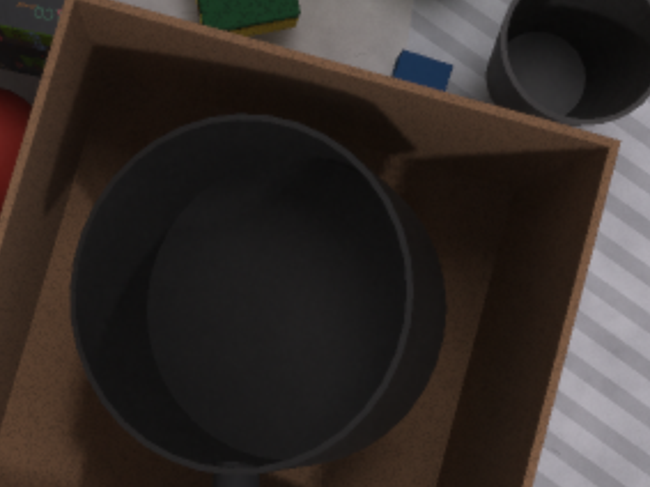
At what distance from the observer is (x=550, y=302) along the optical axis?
29.47 inches

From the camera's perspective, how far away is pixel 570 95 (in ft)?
3.07

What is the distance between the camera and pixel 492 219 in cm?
92.7

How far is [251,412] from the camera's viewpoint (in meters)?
0.82

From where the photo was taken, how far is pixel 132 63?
0.84 m

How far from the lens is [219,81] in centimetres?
82.6

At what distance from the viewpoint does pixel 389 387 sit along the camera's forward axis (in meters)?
0.71

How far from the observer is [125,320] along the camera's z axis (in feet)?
2.65

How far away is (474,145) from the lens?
81.2 cm
